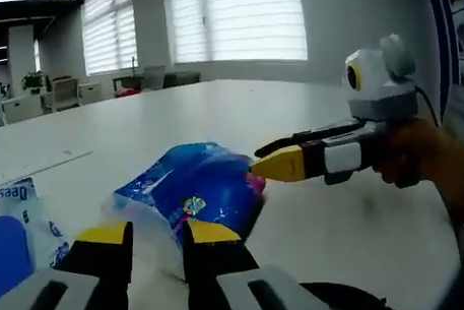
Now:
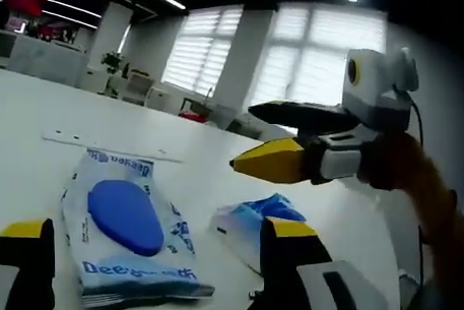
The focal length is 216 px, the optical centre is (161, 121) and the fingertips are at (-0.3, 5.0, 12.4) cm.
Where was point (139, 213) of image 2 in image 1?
[8, 252]
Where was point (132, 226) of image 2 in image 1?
out of view
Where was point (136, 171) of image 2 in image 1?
[12, 198]
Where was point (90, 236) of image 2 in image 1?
out of view
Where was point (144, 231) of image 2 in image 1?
[8, 274]
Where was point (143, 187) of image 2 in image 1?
[21, 215]
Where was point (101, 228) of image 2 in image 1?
out of view
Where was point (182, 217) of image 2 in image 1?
[62, 236]
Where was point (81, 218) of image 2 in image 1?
out of view
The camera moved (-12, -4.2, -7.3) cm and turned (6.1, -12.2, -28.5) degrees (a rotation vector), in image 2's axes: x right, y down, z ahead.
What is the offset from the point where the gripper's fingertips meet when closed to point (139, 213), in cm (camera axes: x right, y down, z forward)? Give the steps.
Match in image 1: (8, 252)
Lens distortion: too large to triangulate
Estimated depth ≈ 20.5 cm
Right of the camera ≈ -2.3 cm
Down from the camera ≈ 9.4 cm
From the fingertips = (right, down, depth) - fingertips = (-2.3, 9.4, 20.5) - (-0.3, 5.0, 12.4) = (-2.0, 4.4, 8.1) cm
Between the fingers? no
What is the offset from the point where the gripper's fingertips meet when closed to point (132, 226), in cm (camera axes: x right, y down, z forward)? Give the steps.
Match in image 1: out of view, so can't triangulate
Estimated depth ≈ 18.1 cm
Right of the camera ≈ -2.7 cm
Down from the camera ≈ 9.6 cm
From the fingertips = (right, down, depth) - fingertips = (-2.7, 9.6, 18.1) - (-0.3, 5.0, 12.4) = (-2.4, 4.6, 5.7) cm
Between the fingers? no
